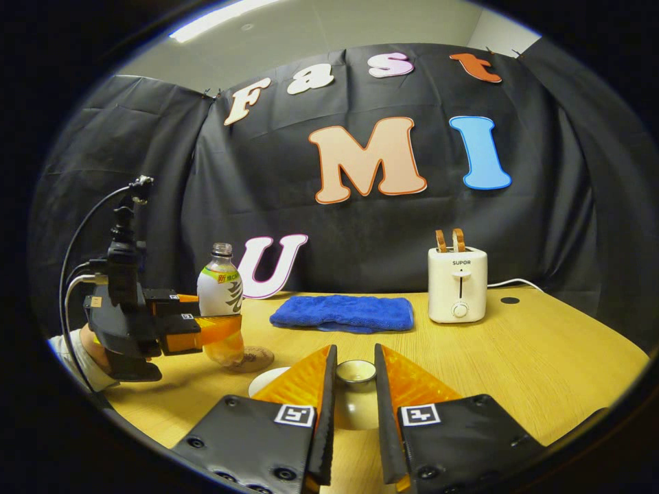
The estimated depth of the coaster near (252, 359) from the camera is 0.332 metres.
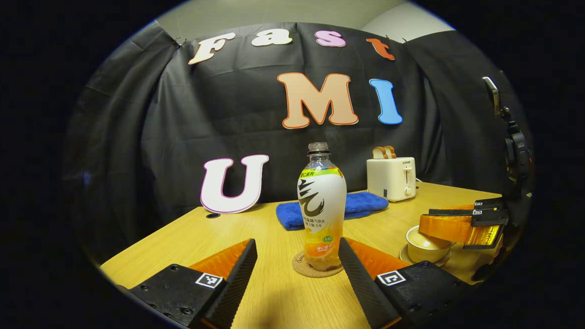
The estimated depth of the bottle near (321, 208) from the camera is 0.169 metres.
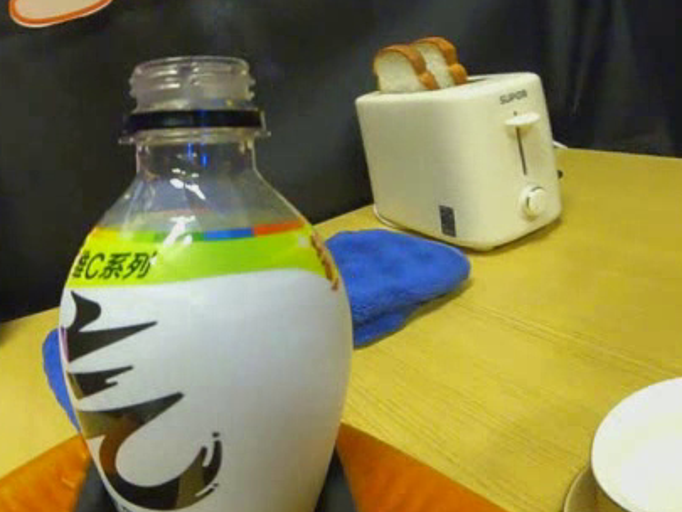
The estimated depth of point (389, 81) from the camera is 0.554 metres.
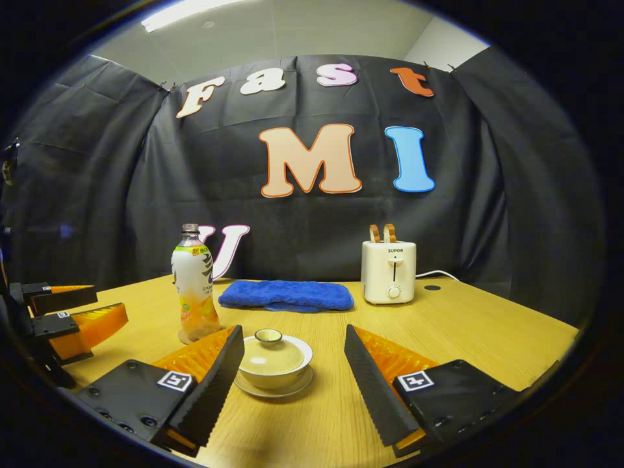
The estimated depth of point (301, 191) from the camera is 0.780 metres.
